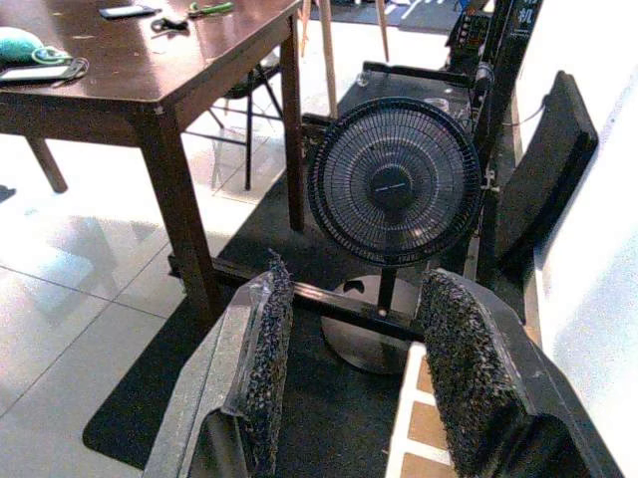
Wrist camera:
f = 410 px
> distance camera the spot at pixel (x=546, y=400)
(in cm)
Around 6.5 centimetres.
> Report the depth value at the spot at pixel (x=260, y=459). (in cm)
Looks like 7.2 centimetres.
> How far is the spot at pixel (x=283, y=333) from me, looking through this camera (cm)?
Its depth is about 8.7 centimetres.
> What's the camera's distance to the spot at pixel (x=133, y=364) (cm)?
The depth is 94.9 centimetres.
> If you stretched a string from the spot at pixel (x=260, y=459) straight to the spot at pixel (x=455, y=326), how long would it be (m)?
Around 0.047 metres, point to point.
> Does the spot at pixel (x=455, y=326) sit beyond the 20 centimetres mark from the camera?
no
